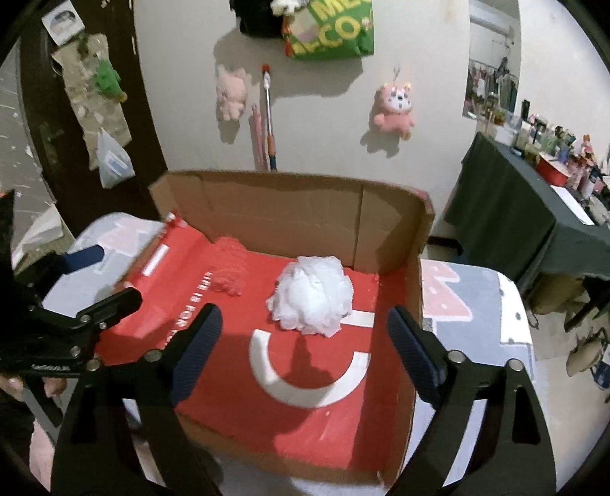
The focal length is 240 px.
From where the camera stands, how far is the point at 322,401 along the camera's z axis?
0.663ft

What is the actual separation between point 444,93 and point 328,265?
102.7cm

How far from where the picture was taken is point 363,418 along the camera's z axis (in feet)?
0.601

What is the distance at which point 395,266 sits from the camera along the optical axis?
0.973 feet

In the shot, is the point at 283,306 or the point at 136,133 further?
the point at 136,133

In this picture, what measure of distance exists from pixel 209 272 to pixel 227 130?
3.552 feet

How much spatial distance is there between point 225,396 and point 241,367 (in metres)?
0.039

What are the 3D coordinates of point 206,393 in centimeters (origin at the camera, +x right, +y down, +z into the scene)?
(-10.7, 16.5, 20.5)

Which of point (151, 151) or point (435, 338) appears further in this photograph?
point (151, 151)

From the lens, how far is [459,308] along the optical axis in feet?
0.862

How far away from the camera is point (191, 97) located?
40.26 inches

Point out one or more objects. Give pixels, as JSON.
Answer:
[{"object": "dark wooden door", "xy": [49, 126]}]

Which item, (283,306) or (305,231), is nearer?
(283,306)

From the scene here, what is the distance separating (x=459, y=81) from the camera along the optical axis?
66.8 centimetres

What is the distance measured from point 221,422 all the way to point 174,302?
7.18 inches

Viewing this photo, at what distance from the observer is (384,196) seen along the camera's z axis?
23.5cm

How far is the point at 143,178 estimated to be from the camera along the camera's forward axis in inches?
47.81

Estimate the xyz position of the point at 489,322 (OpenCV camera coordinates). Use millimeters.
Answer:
(261, 110, 239)
